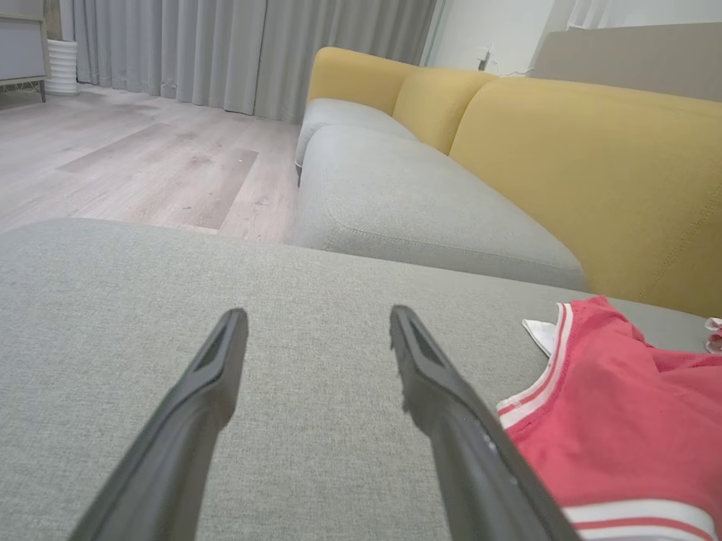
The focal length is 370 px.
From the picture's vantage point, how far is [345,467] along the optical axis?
0.205 metres

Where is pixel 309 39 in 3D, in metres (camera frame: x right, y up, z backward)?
(-0.464, 2.074, -3.309)

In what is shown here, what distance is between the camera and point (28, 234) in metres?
0.348

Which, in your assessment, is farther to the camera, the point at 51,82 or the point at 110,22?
the point at 110,22

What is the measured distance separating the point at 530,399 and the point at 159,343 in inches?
10.56

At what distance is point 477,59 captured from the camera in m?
2.334

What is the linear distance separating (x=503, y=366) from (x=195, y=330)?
254mm

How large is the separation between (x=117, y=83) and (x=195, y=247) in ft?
12.758

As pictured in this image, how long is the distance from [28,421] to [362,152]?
1027 mm

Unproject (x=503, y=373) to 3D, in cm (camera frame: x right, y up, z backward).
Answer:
(11.6, -8.5, -31.4)

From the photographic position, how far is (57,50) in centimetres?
235.6

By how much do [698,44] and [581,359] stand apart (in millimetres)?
1250

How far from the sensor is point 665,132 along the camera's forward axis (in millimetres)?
748

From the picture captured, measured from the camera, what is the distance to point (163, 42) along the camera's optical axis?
3.113 meters

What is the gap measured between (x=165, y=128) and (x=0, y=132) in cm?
93.1

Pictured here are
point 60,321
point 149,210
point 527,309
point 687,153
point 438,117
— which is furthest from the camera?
point 438,117

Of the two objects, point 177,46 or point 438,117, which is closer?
point 438,117

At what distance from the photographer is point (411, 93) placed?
7.822ft

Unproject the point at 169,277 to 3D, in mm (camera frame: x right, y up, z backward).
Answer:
(-176, -6, -320)

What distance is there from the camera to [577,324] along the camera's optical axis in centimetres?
33.0

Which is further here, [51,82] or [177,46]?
[177,46]

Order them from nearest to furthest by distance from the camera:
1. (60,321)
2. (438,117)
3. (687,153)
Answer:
(60,321) → (687,153) → (438,117)

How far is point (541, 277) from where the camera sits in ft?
2.434
